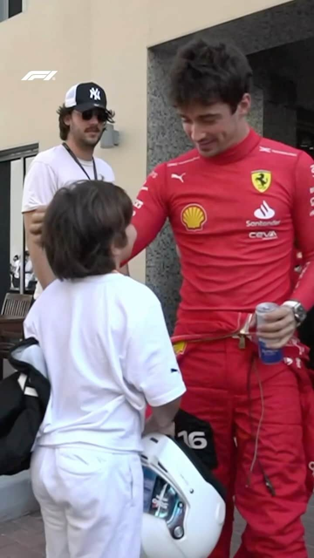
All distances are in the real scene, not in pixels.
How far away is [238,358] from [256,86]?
143 inches

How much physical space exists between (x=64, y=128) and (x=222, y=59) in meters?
1.75

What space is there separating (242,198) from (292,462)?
830 millimetres

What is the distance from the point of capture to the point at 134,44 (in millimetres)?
5574

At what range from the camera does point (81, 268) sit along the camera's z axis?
188 centimetres

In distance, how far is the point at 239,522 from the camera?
12.2ft

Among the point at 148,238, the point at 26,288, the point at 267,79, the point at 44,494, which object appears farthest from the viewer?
the point at 26,288

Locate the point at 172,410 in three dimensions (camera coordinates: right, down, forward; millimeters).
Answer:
(44, 370, 1938)

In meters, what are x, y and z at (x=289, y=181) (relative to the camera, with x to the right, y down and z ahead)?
(0.42, -0.31, 2.16)

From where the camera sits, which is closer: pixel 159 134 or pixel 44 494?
pixel 44 494

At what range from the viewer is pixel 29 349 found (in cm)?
195

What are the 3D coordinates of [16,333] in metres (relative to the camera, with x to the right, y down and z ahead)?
(-1.22, 0.48, 6.00)

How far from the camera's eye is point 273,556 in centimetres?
206

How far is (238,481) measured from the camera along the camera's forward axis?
2211 millimetres

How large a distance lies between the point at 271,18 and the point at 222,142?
114 inches

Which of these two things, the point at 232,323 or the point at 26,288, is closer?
the point at 232,323

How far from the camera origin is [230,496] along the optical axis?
2328mm

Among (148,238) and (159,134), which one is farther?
(159,134)

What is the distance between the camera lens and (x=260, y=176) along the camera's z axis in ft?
7.07

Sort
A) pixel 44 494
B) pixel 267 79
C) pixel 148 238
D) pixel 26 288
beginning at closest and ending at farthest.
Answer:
pixel 44 494
pixel 148 238
pixel 267 79
pixel 26 288

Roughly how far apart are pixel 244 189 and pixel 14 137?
230 inches

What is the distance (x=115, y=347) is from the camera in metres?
1.83

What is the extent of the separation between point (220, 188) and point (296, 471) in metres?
0.91
